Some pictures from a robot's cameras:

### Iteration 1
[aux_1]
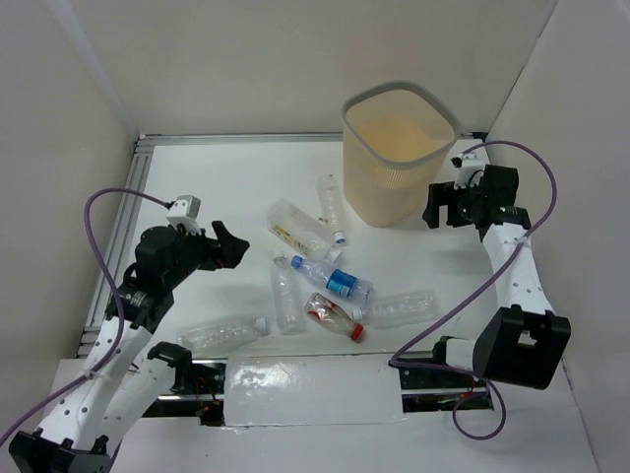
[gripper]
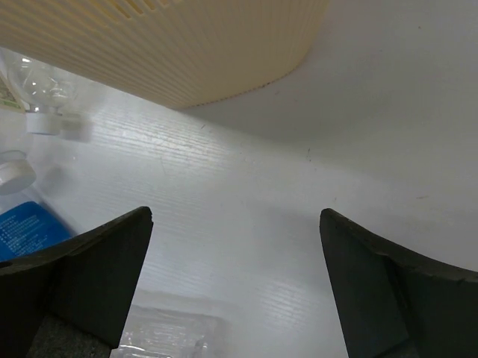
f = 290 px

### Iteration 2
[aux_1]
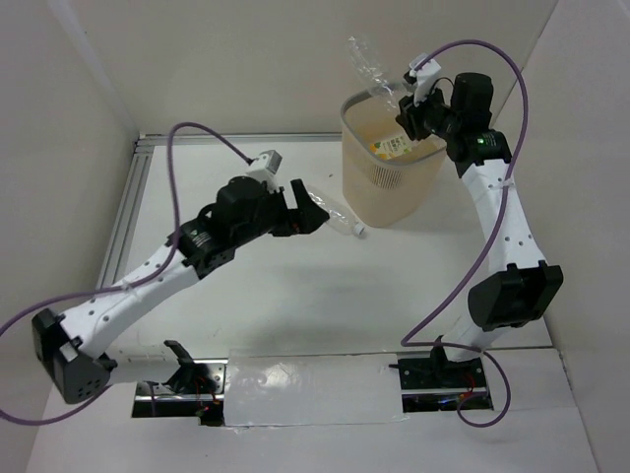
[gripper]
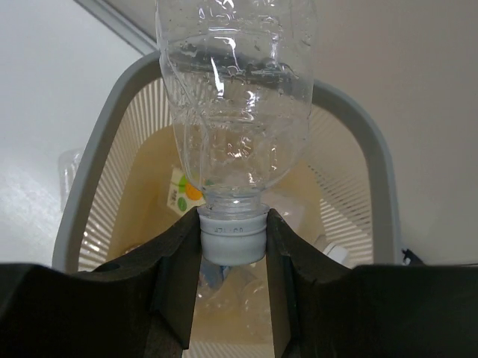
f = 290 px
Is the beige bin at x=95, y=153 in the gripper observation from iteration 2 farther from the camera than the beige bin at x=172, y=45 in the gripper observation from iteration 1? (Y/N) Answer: Y.
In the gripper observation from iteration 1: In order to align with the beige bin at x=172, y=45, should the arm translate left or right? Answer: left
